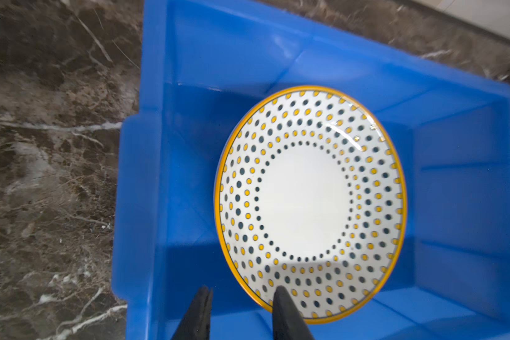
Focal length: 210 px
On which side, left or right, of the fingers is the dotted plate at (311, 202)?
Right

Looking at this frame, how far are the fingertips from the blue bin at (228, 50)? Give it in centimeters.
Approx. 15.9 centimeters

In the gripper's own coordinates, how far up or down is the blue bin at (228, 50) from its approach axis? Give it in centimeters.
Up: 10.0 centimeters

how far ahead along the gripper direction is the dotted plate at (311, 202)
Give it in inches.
Approx. 5.1 inches

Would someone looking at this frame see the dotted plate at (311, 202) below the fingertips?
No

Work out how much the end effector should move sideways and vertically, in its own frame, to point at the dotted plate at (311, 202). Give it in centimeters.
Right: 7.7 centimeters, down: 3.2 centimeters

